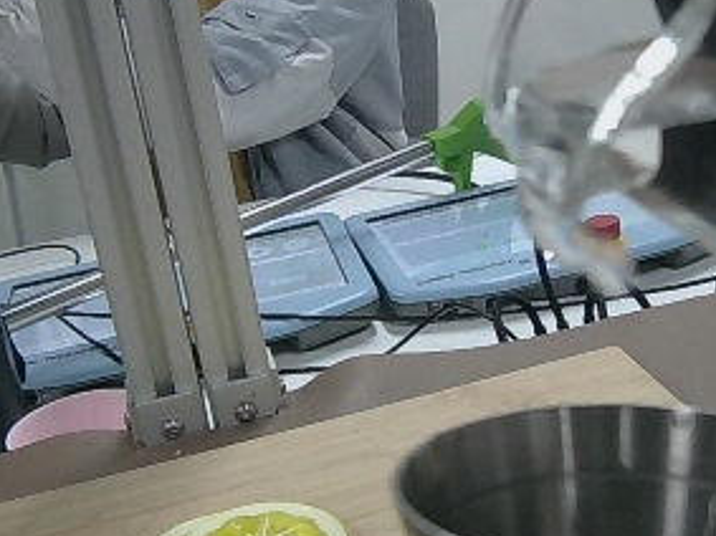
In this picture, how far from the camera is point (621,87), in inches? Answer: Point (621,87) sits about 5 inches away.
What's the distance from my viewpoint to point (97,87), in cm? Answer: Its depth is about 50 centimeters.
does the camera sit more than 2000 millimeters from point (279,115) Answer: No.
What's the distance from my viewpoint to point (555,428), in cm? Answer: Close to 14 centimeters.
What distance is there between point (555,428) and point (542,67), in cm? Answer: It comes to 4 centimeters.
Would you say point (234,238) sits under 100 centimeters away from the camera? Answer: Yes.
